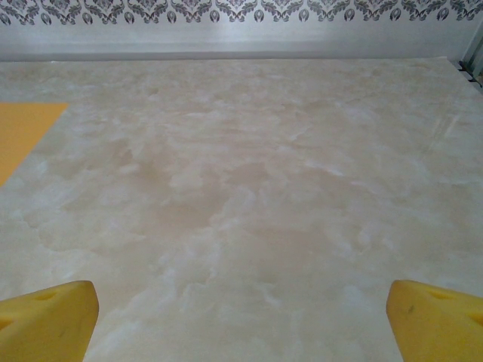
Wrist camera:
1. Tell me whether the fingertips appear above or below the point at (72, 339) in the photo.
above
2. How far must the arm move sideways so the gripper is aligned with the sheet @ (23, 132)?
left 223mm
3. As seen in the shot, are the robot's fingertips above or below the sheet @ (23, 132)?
below
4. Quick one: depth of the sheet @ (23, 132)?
300mm
